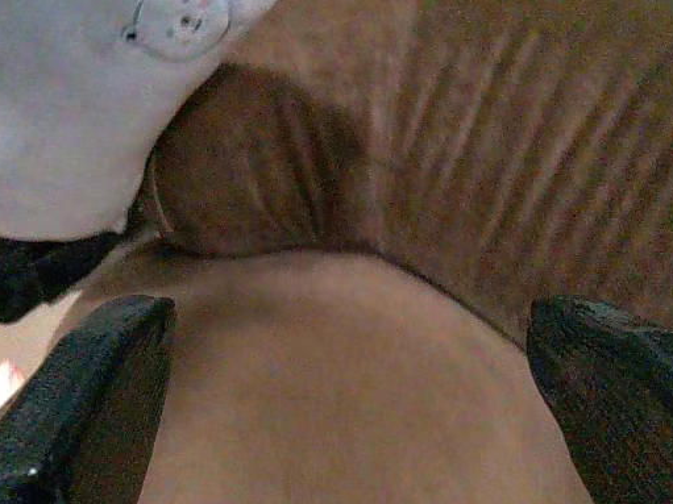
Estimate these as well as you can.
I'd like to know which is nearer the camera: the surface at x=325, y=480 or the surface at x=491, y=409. The surface at x=325, y=480.
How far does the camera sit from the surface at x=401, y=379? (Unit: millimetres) 544 mm.
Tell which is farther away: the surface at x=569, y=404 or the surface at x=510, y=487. The surface at x=510, y=487.
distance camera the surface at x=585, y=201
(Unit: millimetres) 509 mm.
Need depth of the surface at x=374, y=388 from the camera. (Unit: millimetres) 530 mm.
